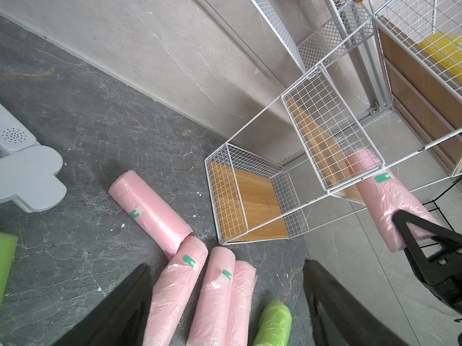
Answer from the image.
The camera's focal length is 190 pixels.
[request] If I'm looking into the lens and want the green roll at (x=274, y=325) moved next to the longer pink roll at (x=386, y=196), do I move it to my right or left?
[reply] Left
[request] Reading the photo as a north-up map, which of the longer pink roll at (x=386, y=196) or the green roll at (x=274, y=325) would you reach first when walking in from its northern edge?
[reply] The longer pink roll
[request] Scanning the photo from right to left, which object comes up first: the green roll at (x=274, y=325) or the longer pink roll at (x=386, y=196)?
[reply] The longer pink roll
